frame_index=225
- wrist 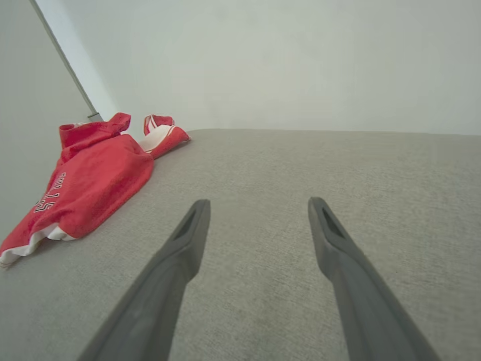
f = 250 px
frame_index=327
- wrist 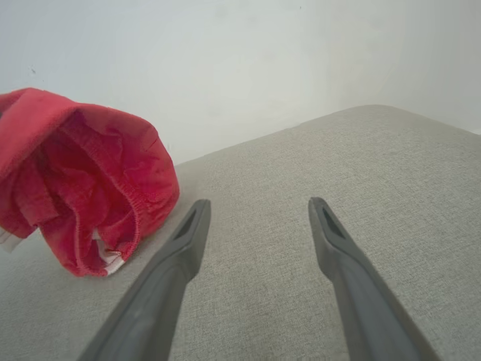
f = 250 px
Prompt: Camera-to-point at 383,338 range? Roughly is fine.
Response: roughly 2 inches

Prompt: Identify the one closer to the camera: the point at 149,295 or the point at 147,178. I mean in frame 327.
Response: the point at 149,295

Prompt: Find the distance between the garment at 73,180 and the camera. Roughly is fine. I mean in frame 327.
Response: roughly 9 inches

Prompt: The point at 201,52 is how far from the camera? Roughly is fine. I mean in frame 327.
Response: roughly 24 inches

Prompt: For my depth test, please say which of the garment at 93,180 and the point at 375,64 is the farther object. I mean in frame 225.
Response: the point at 375,64

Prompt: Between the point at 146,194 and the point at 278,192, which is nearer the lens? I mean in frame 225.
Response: the point at 278,192

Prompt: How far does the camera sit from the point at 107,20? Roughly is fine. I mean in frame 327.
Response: roughly 22 inches

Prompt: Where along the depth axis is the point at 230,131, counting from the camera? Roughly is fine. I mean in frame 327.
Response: roughly 27 inches

